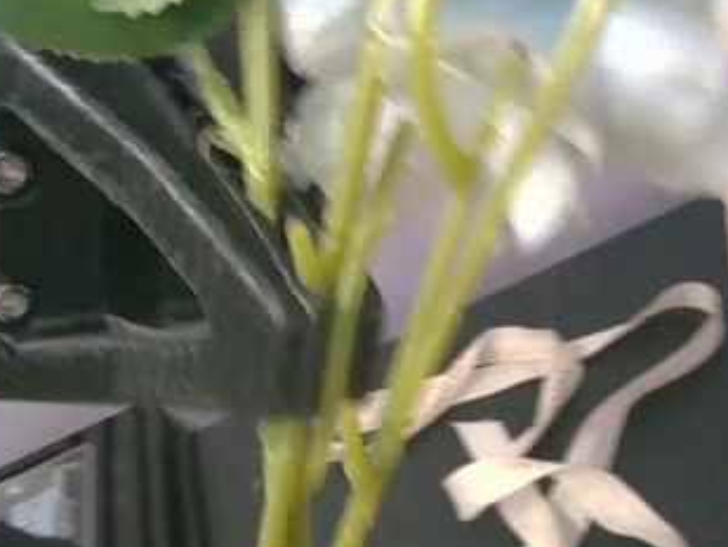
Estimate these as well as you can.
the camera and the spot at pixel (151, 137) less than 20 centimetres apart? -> Yes.
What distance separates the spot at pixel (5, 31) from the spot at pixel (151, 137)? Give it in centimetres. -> 2.1 centimetres.
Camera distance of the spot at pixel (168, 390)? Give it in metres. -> 0.126 metres.
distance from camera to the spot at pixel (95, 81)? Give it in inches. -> 5.0 inches.
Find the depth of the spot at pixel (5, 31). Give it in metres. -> 0.112 metres.
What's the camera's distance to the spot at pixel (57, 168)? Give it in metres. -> 0.143 metres.
